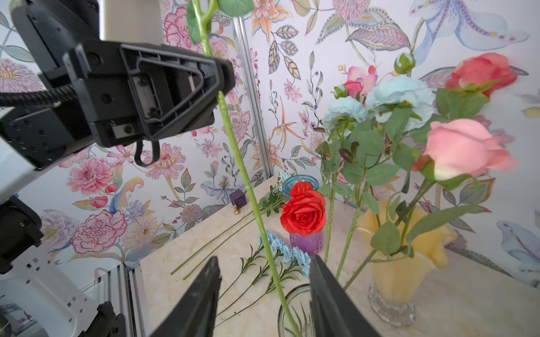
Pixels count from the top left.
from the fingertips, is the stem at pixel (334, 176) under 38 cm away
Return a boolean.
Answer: true
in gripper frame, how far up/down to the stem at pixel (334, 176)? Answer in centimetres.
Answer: 7.0 cm down
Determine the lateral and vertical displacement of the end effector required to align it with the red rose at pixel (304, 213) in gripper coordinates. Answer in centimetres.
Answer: 6.5 cm right; 12.2 cm down
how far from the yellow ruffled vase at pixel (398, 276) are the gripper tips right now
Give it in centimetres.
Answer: around 36.9 cm
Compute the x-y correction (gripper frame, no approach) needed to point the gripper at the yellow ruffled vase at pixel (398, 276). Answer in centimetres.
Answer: 23.9 cm right; 23.5 cm down
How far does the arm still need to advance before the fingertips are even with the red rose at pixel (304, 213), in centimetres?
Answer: around 18.1 cm
